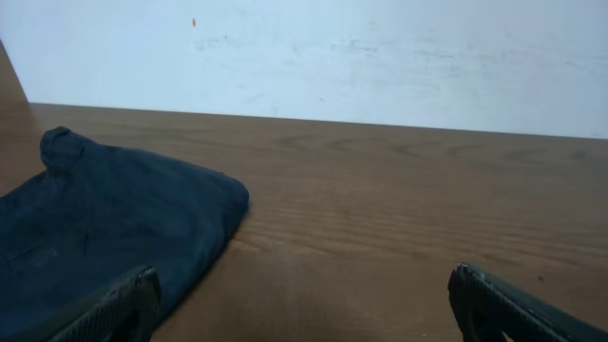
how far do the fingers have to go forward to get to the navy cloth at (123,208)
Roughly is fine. Approximately 7 in.
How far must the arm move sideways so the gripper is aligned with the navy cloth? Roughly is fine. Left by 7 in.
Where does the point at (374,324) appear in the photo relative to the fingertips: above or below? Below.
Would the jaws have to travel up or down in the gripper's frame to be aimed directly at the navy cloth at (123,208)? Down.
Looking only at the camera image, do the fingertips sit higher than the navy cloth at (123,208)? No.
